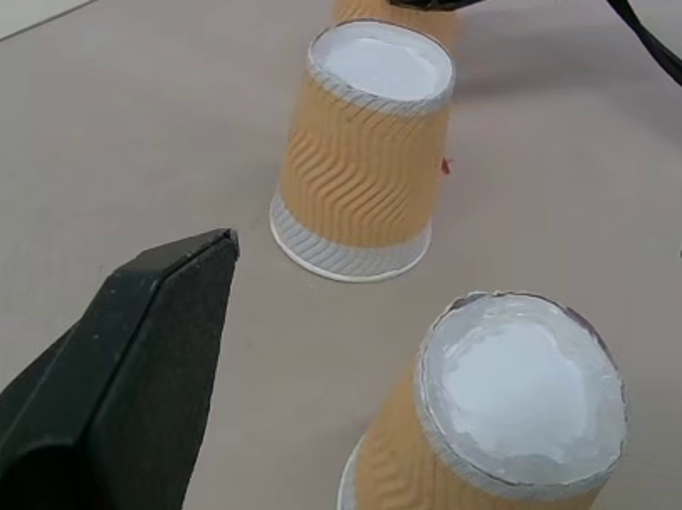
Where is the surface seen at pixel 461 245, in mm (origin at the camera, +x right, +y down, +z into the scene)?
(54, -4, 297)

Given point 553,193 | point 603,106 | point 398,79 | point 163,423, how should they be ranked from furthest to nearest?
point 603,106 → point 553,193 → point 398,79 → point 163,423

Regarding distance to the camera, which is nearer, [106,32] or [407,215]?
[407,215]

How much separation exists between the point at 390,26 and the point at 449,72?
3.2 cm

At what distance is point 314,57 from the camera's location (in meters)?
0.227

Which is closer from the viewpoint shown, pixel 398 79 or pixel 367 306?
pixel 398 79

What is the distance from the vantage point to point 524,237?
0.305m

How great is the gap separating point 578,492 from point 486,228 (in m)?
0.176

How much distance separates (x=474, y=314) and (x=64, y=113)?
0.239 meters

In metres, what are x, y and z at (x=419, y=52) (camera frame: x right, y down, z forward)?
(0.029, -0.074, 0.237)

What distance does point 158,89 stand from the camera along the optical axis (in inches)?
13.40

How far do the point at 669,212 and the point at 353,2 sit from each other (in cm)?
19.5

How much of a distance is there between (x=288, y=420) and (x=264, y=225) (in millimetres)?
90

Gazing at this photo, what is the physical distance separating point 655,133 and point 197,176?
0.264 meters

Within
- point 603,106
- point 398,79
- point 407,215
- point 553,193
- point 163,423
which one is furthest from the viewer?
point 603,106

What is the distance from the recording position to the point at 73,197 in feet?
0.939

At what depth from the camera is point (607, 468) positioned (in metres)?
0.142

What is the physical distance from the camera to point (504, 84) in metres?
0.387

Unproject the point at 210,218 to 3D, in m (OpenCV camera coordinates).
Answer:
(-0.055, -0.016, 0.287)

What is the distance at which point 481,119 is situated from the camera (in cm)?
36.1

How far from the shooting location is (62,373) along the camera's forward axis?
6.8cm

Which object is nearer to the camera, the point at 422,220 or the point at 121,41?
the point at 422,220

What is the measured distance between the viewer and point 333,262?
0.878 feet
